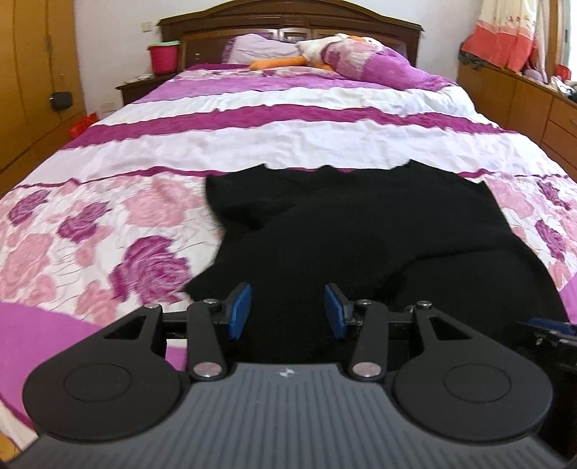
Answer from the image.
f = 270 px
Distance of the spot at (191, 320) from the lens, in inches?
3.4
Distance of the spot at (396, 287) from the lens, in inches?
9.0
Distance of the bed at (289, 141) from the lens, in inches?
18.6
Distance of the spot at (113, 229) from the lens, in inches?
11.1
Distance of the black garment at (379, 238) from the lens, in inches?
10.6
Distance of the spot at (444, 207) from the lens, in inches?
12.8
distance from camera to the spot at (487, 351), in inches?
2.2
